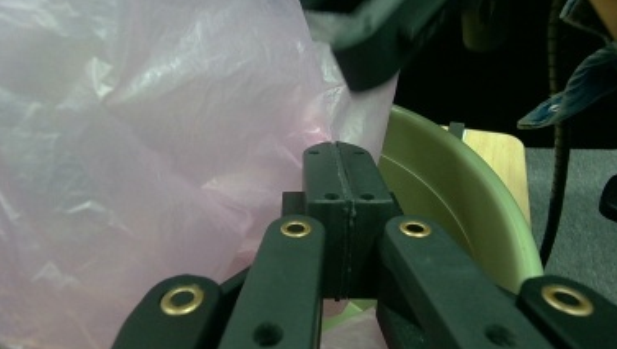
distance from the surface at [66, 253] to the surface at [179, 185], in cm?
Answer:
Going straight from the surface at [66, 253] to the surface at [179, 185] covers 4.0 cm.
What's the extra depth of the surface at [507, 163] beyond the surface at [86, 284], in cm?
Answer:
Along the optical axis, the surface at [507, 163] lies beyond the surface at [86, 284] by 33.8 cm.
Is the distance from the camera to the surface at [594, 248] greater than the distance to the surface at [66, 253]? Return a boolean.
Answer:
True
